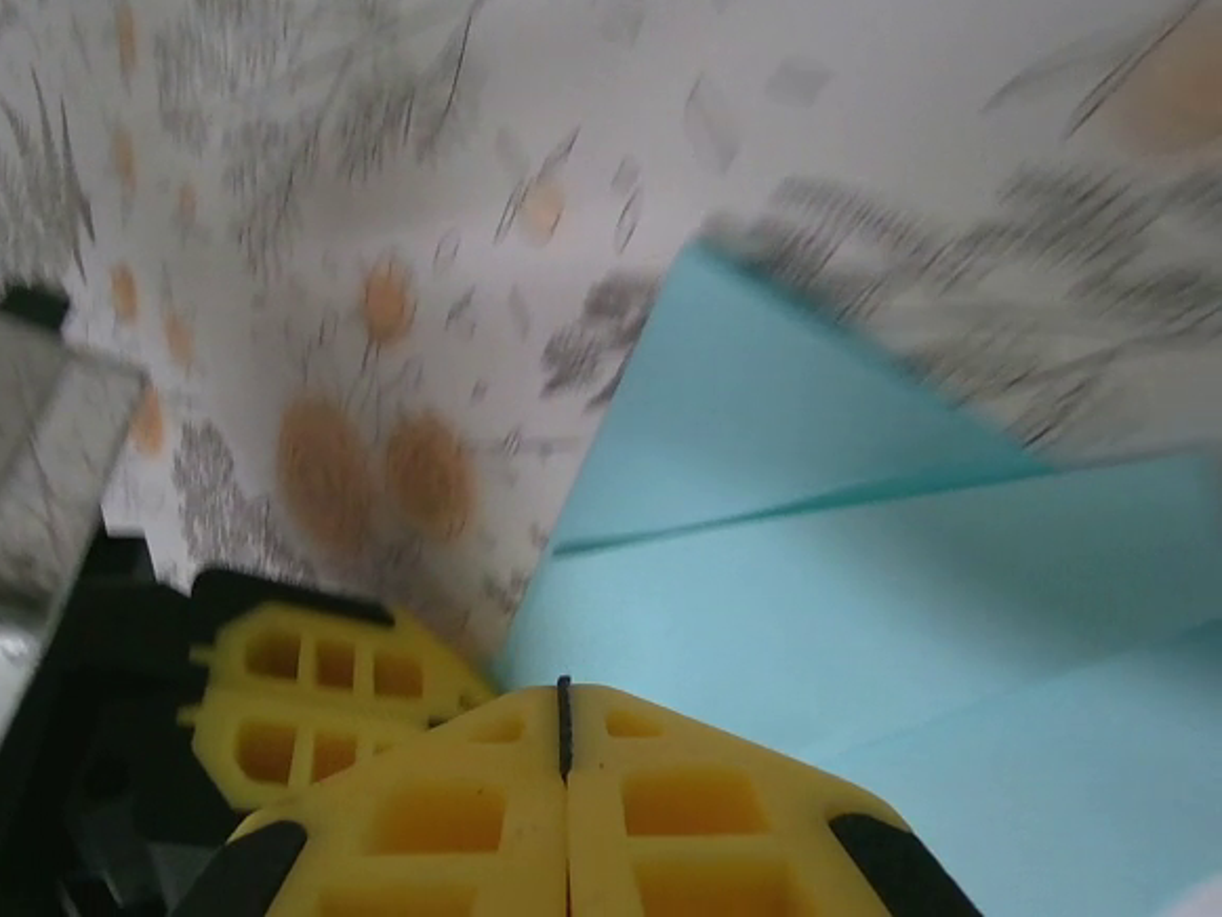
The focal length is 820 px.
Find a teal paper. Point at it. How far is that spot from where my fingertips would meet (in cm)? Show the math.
Where the fingertips would meet: pixel (565, 724), depth ≈ 9.3 cm
Teal paper: pixel (817, 634), depth ≈ 11.9 cm
Ahead = object depth − fingertip depth = 11.9 − 9.3 = 2.6 cm
Right of the fingertips ≈ 3.7 cm
Down from the fingertips ≈ -0.3 cm
Total distance = √(ahead² + right² + down²) = √(2.6² + 3.7² + (-0.3)²) = 4.5 cm
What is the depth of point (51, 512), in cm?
8.4
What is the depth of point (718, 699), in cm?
13.3
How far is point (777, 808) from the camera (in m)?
0.064
